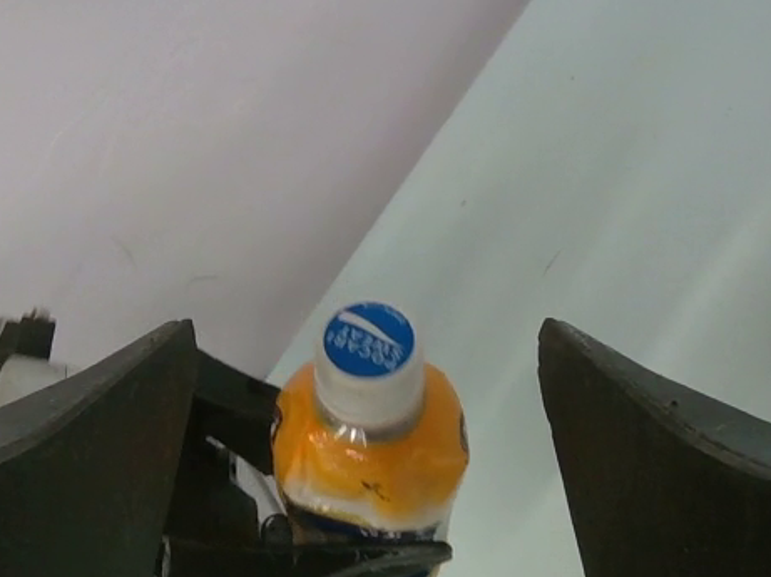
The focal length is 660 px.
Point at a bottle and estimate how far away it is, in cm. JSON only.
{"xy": [368, 437], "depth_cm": 19.1}
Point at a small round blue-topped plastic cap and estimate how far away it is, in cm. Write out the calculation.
Position in the image: (368, 362)
Edges: (369, 301), (369, 427)
Apparent size = 427 - 301 = 126 px
True size ≈ 3.6 cm
Distance from the camera = focal length × true size / apparent size = 660 × 3.6 / 126 = 18.9 cm
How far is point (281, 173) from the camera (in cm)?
75.6
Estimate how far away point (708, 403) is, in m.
0.10
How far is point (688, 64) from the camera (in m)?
0.58
